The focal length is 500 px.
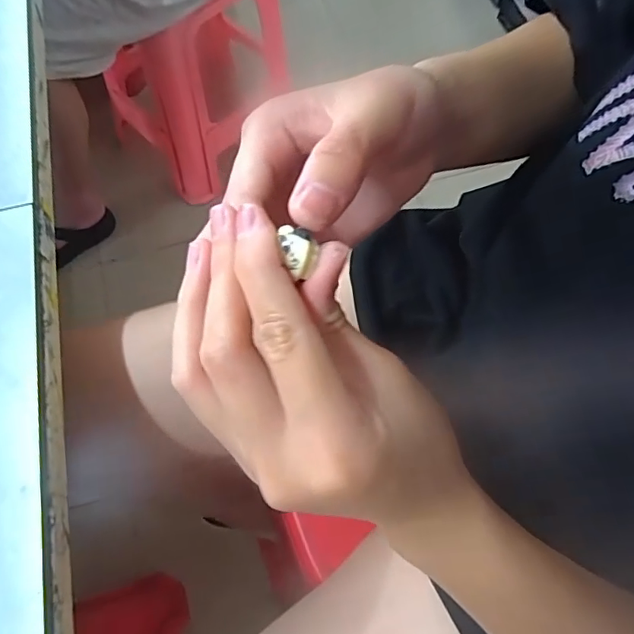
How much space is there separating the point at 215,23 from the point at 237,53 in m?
0.10

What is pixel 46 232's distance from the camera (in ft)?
1.01

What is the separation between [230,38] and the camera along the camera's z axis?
1.05 meters

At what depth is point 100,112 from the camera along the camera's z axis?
3.960 ft

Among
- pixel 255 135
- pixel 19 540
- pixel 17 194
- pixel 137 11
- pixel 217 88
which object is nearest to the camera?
pixel 255 135

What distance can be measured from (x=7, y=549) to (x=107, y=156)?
1.09 meters

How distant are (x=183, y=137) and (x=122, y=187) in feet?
0.62

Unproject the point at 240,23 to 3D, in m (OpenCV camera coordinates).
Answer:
(-0.169, -0.599, 1.042)

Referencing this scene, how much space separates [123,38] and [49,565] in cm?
89.2

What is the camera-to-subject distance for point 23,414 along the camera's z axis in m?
0.24

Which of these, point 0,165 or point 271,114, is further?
point 0,165

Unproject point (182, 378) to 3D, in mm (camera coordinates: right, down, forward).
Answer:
(-46, 21, 159)

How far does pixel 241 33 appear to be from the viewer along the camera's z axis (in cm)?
106.0

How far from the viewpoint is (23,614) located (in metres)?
0.20

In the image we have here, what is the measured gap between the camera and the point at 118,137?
1153 millimetres

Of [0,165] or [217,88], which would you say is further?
[217,88]

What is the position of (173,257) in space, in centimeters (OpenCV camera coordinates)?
(-35.0, -14.0, 115.0)

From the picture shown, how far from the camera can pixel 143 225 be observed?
3.842 feet

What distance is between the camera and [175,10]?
0.84 metres

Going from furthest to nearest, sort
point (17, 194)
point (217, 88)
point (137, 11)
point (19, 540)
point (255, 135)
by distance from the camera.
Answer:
point (217, 88) → point (137, 11) → point (17, 194) → point (19, 540) → point (255, 135)

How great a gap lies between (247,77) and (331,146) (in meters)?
1.13

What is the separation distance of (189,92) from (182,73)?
43mm
